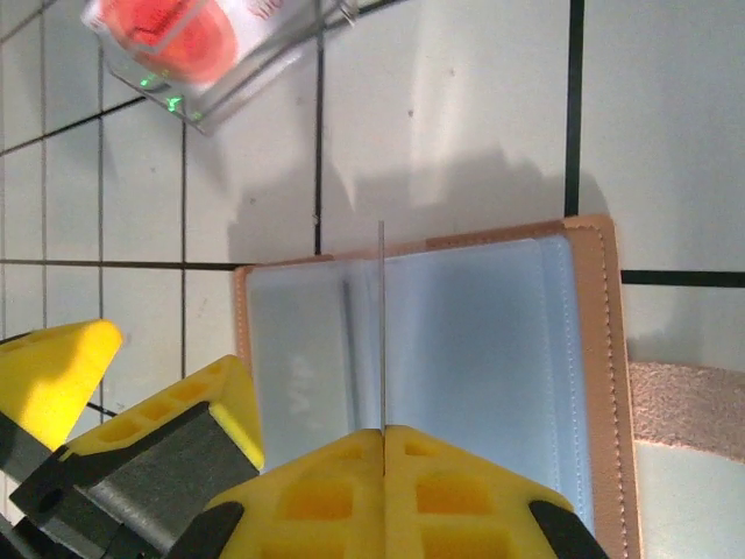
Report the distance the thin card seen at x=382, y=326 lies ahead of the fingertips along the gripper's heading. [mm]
Roughly 70 mm.
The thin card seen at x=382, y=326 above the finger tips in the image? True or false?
True.
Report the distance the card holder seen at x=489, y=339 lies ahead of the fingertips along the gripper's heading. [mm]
Roughly 52 mm.
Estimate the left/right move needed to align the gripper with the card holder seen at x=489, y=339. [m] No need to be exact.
0.03 m to the right, more or less.
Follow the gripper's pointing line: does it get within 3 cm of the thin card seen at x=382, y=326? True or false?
true
